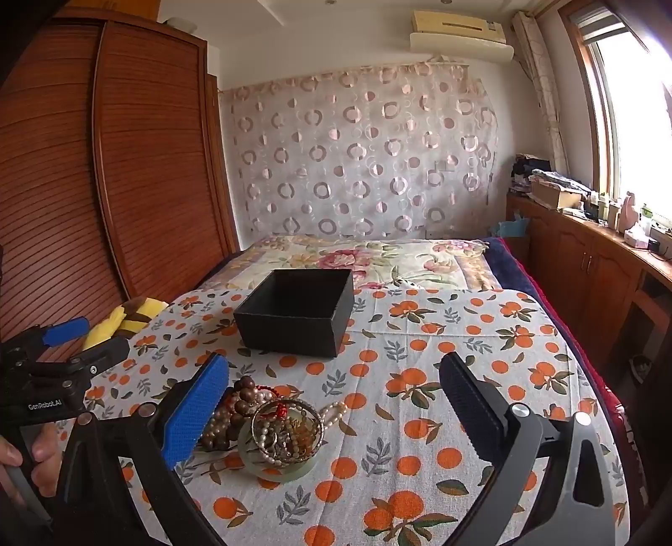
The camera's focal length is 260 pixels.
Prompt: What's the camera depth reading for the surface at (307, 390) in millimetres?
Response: Around 254 mm.

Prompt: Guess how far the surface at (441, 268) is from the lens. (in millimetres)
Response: Somewhere near 1087 mm.

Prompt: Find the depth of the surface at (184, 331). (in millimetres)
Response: 373 mm.

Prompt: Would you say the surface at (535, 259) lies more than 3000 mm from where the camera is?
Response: No

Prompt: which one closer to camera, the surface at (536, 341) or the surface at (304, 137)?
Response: The surface at (536, 341), it seems.

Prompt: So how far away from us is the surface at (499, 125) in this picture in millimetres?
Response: 1526 mm or so.

